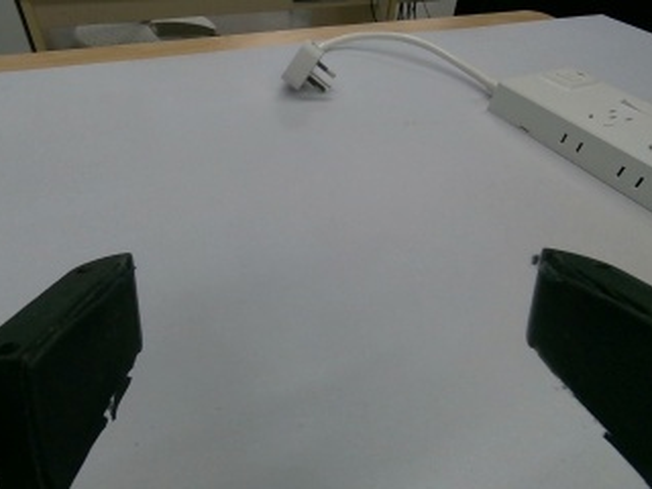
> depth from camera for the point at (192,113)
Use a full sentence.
The image puts the point at (192,113) at a depth of 32.0cm.
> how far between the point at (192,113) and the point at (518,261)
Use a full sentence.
From the point at (192,113) to the point at (518,261) it is 24.0cm.
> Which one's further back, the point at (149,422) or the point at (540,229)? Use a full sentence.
Out of the point at (149,422) and the point at (540,229), the one further from the camera is the point at (540,229).
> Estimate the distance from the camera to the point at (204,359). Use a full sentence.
From the lens, the point at (204,359) is about 17.6cm away.
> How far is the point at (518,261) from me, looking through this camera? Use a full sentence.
The image puts the point at (518,261) at a depth of 24.2cm.
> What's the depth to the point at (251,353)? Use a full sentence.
Relative to the camera, the point at (251,353) sits at a depth of 18.1cm.
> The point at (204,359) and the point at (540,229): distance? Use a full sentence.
The distance from the point at (204,359) to the point at (540,229) is 20.1cm.
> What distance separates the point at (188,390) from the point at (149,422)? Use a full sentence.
Going straight from the point at (188,390) to the point at (149,422) covers 1.8cm.
